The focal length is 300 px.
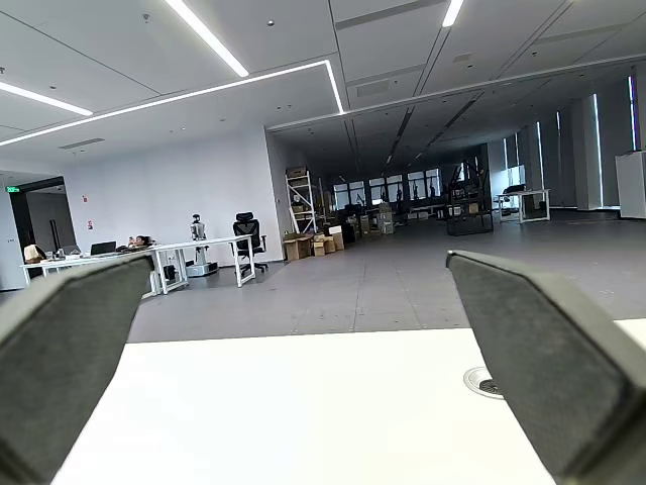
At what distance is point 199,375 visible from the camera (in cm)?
46.3

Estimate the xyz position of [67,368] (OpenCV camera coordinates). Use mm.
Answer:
(-50, 22, 59)

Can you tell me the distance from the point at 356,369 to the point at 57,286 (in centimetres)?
40.5

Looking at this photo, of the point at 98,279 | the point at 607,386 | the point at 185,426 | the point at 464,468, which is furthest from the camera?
the point at 185,426

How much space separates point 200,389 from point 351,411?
0.217 metres

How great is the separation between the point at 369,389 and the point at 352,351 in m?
0.115

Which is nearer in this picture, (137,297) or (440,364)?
(137,297)

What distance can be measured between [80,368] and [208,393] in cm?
39.0

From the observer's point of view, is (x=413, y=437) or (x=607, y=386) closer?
(x=607, y=386)

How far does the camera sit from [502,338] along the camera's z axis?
0.071m

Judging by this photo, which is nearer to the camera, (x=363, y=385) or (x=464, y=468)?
(x=464, y=468)

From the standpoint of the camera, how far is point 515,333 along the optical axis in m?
0.066

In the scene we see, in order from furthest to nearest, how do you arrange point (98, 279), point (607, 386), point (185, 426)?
point (185, 426) > point (98, 279) > point (607, 386)

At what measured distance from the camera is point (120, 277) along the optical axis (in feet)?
0.261

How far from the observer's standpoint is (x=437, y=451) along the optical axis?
258mm

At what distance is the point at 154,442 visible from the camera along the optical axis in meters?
0.315

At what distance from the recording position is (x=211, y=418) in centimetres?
34.6

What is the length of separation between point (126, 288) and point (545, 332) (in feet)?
0.321

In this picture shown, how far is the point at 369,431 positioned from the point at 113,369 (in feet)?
0.899

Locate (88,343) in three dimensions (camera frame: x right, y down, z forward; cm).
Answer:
(-5.0, 1.9, 6.6)

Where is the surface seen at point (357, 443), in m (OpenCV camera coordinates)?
(0.033, 0.171, 0.279)

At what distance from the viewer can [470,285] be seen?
0.274 ft

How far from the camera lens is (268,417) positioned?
1.094 feet
